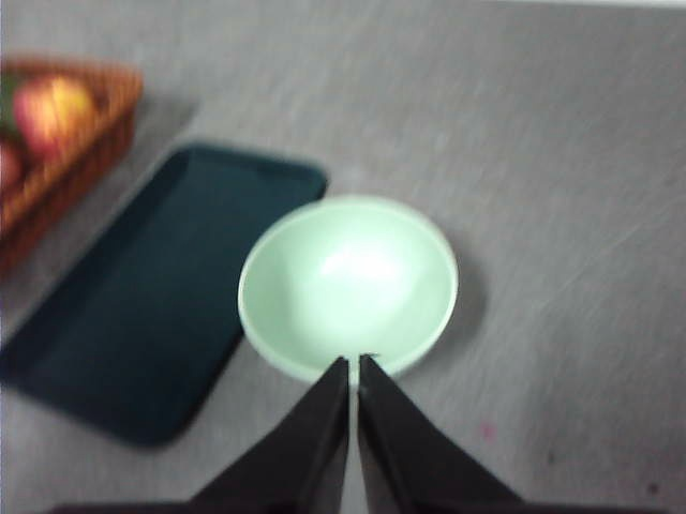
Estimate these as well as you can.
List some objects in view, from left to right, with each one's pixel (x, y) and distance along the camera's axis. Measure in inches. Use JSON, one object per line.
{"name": "red yellow apple", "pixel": [11, 168], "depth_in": 17.2}
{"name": "brown wicker basket", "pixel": [48, 190], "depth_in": 15.5}
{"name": "red yellow apple", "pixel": [48, 111], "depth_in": 17.0}
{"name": "dark green tray", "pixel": [133, 339], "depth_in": 13.9}
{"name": "light green bowl", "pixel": [352, 276], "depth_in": 14.8}

